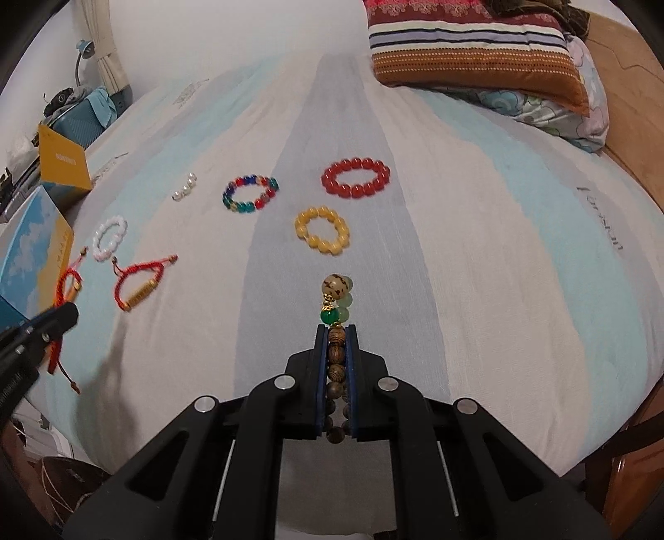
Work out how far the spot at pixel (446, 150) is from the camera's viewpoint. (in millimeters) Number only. 324
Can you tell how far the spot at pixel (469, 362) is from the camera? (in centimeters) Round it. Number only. 15
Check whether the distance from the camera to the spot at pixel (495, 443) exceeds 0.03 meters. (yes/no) Yes.
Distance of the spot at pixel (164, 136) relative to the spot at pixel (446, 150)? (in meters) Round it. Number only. 0.63
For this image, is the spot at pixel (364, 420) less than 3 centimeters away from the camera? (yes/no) No.
